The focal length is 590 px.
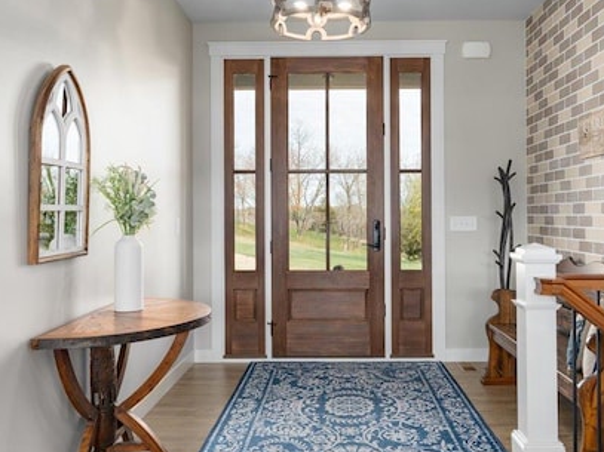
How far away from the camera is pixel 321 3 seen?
8.37ft

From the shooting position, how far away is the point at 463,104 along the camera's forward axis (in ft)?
14.8

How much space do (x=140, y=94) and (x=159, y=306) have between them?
131 centimetres

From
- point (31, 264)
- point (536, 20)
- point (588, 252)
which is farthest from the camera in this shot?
point (536, 20)

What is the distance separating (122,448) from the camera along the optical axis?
258cm

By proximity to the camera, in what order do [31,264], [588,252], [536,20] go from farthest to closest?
[536,20] > [588,252] > [31,264]

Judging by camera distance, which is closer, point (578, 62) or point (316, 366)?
point (578, 62)

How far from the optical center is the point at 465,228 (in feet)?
14.8

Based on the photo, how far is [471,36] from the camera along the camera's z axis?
4501mm

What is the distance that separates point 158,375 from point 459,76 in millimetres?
3248

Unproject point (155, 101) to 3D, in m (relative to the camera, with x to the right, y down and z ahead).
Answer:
(-0.90, -0.76, 3.62)

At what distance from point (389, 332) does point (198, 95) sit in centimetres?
237

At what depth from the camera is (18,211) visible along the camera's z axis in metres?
2.08

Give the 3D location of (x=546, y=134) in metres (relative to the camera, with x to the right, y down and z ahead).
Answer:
(1.73, -0.65, 4.07)

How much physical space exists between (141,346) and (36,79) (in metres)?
1.68

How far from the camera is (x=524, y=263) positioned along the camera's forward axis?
2.24 metres

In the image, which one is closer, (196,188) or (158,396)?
(158,396)

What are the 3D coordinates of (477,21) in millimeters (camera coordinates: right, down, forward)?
(1363, -1594, 4489)

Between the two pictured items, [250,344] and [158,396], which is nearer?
[158,396]

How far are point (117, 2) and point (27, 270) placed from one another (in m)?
1.58

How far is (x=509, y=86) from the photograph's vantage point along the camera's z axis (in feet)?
14.8

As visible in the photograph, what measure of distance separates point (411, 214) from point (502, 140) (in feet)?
3.02

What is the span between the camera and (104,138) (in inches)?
112
